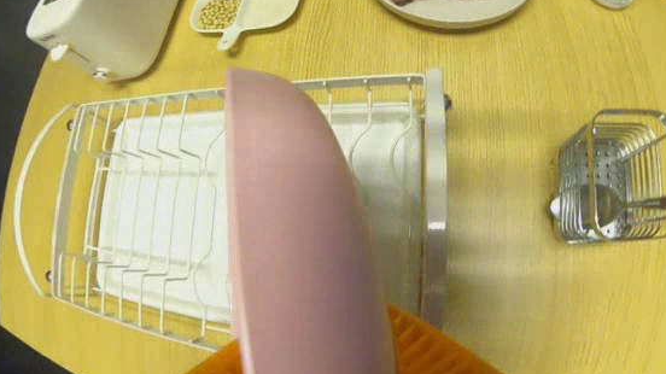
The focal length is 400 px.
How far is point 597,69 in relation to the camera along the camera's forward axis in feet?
1.084

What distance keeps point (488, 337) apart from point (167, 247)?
0.336 meters

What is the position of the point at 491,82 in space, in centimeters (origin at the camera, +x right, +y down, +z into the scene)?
(15.8, -11.7, 35.9)

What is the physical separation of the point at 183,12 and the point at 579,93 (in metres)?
0.536

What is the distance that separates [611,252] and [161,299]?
0.439 m

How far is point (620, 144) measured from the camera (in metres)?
0.281

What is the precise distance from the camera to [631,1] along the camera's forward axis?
12.37 inches

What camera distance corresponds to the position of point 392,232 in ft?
1.121

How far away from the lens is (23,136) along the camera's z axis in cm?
56.3

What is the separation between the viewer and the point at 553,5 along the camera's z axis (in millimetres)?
360

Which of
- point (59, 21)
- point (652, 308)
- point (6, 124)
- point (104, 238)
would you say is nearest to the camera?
point (652, 308)

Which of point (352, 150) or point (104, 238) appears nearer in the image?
point (352, 150)

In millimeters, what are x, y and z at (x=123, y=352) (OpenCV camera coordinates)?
(-253, 237, 394)

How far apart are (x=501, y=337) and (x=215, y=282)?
277 mm

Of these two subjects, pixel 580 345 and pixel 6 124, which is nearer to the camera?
pixel 580 345

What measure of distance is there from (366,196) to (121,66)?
0.374 meters

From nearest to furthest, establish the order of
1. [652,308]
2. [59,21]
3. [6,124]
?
[652,308], [59,21], [6,124]

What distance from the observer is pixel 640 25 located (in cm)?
32.4

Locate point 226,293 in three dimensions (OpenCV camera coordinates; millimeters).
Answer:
(-107, 124, 375)

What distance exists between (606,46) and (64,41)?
627 mm

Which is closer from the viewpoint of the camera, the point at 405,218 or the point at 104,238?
the point at 405,218

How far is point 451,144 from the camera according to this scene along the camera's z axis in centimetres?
35.6

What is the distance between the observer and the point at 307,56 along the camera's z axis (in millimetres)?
423
